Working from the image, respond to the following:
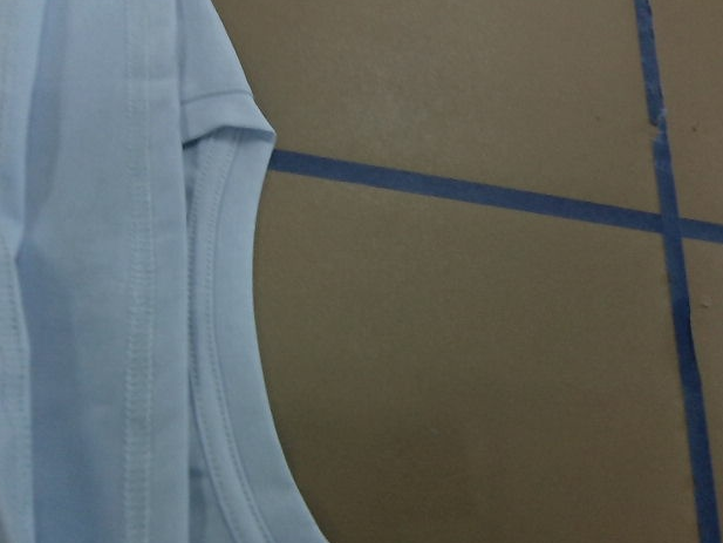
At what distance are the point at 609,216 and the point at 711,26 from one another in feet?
0.508

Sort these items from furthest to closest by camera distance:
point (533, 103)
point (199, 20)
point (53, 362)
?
point (533, 103), point (199, 20), point (53, 362)

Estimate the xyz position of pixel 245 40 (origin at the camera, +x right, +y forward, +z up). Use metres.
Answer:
(-0.052, 0.240, 0.103)

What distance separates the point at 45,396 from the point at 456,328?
15.0 cm

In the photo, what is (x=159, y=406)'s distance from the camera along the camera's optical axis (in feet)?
0.608

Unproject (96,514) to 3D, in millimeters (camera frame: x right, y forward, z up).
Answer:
(-84, 172, -77)

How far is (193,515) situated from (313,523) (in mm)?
40

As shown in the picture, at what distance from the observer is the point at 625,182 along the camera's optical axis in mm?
260

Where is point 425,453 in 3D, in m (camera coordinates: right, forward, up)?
(0.024, 0.202, -0.067)

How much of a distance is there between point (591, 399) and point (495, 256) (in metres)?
0.070

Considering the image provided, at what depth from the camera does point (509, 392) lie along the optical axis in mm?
216

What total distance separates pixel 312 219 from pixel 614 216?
14.2 centimetres

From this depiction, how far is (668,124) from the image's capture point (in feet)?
0.915

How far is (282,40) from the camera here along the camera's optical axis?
24.4cm

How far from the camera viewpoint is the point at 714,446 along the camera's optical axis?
0.227 meters

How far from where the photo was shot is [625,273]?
244mm

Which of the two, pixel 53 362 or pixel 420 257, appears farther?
pixel 420 257

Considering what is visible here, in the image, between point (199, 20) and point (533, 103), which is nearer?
point (199, 20)

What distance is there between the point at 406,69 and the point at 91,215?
0.151 meters

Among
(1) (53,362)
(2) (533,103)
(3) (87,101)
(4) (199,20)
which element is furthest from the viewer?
(2) (533,103)

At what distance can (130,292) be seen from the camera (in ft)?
0.640

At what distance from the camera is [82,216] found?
20.0 cm

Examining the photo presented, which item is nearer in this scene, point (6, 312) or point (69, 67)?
point (6, 312)
